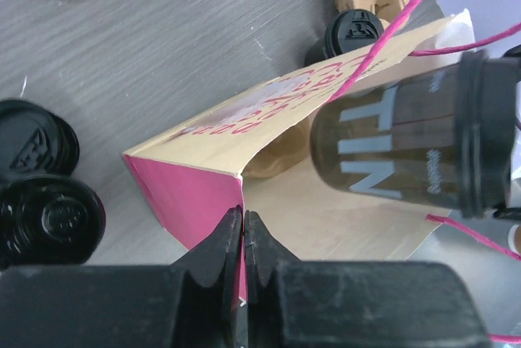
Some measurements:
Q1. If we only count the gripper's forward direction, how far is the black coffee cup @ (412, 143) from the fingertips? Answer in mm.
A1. 30 millimetres

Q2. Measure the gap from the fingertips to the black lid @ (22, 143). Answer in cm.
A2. 29 centimetres

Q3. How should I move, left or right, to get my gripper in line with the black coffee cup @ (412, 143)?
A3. right

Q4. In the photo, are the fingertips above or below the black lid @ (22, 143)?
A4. below

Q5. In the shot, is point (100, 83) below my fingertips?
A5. no

